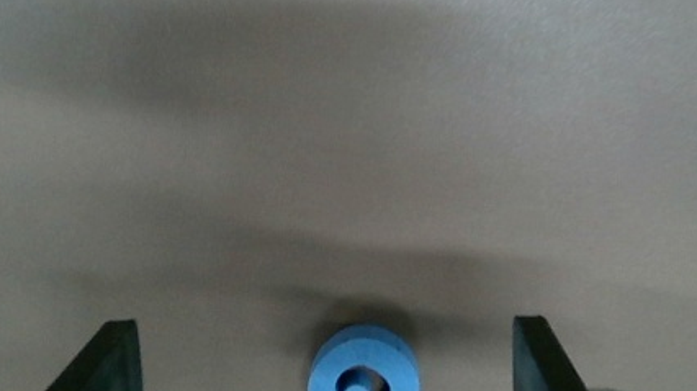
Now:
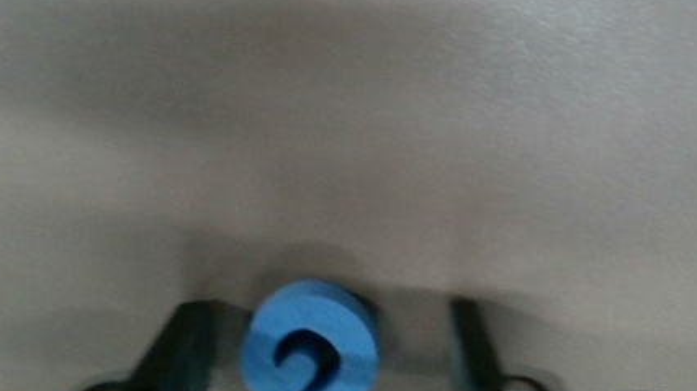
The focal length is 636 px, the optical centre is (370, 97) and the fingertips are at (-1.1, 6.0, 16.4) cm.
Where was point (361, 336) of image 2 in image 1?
[406, 369]
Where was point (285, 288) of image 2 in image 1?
[342, 332]
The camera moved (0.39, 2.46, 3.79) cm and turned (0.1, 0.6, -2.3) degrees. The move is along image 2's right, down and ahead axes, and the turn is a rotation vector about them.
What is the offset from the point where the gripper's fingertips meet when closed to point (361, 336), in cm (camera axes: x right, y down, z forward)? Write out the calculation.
Match in image 1: (406, 369)
Lens distortion: small
With the camera's turn undone = (406, 369) rotated by (-0.1, -0.6, 2.3) degrees = (388, 371)
Parallax in y = 371 − 336 = 35 px
Pixels from centre = 371 − 97 = 274 px
Depth = (focal length × move down − pixels from centre × move ahead) / parallax = (636 × 2.46 − 274 × 3.79) / 35 = (1564.56 − 1038.46) / 35 = 526.1 / 35 = 15.0 cm
Right of the camera = (x − centre x) × depth / focal length = (361 − 370) × 15.0 / 636 = -0.2 cm
Down from the camera = (y − centre y) × depth / focal length = (336 − 97) × 15.0 / 636 = 5.6 cm
Offset = (right, down, depth) − fingertips = (-0.2, 5.6, 15.0) − (-1.1, 6.0, 16.4) = (0.9, -0.4, -1.4) cm
Between the fingers? yes
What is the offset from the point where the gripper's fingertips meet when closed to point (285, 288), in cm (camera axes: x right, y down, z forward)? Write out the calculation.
Match in image 1: (342, 332)
Lens distortion: small
With the camera's turn undone = (342, 332) rotated by (-0.1, -0.6, 2.3) degrees = (326, 332)
Parallax in y = 332 − 288 = 44 px
Pixels from centre = 332 − 97 = 235 px
Depth = (focal length × move down − pixels from centre × move ahead) / parallax = (636 × 2.46 − 235 × 3.79) / 44 = (1564.56 − 890.65) / 44 = 673.91 / 44 = 15.3 cm
Right of the camera = (x − centre x) × depth / focal length = (285 − 370) × 15.3 / 636 = -2.0 cm
Down from the camera = (y − centre y) × depth / focal length = (288 − 97) × 15.3 / 636 = 4.6 cm
Offset = (right, down, depth) − fingertips = (-2.0, 4.6, 15.3) − (-1.1, 6.0, 16.4) = (-0.9, -1.4, -1.1) cm
Between the fingers? maybe
